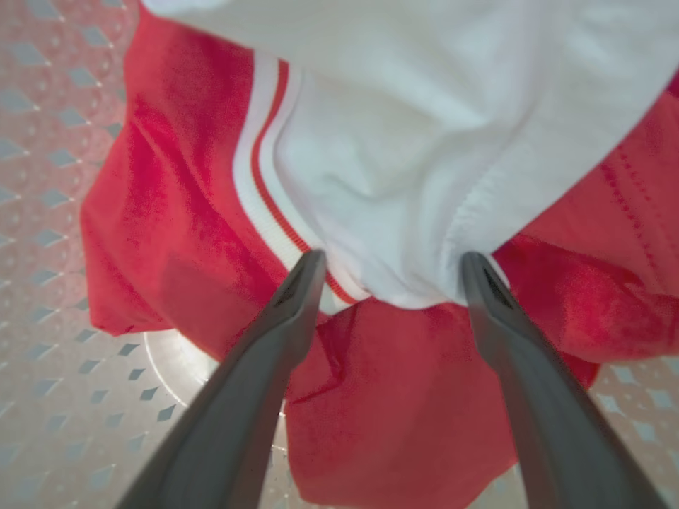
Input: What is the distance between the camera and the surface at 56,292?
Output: 4.3 inches.
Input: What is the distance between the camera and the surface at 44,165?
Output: 3.8 inches.
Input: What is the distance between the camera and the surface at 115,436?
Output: 5.0 inches.
